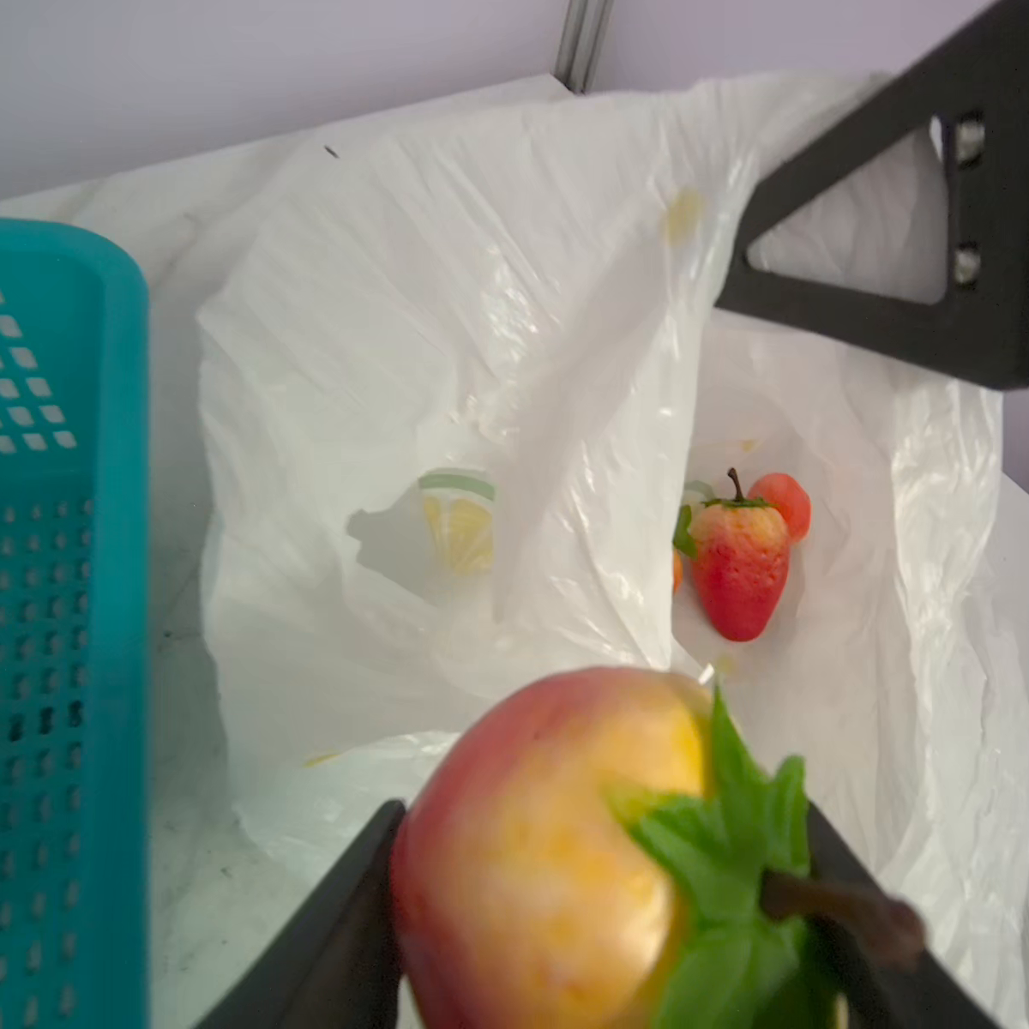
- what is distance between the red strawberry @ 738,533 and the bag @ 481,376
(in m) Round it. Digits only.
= 0.18
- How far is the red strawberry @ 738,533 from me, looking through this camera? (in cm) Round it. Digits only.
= 31
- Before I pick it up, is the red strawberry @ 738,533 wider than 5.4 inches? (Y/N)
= N
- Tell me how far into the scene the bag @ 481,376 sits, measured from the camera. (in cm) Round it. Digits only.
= 17
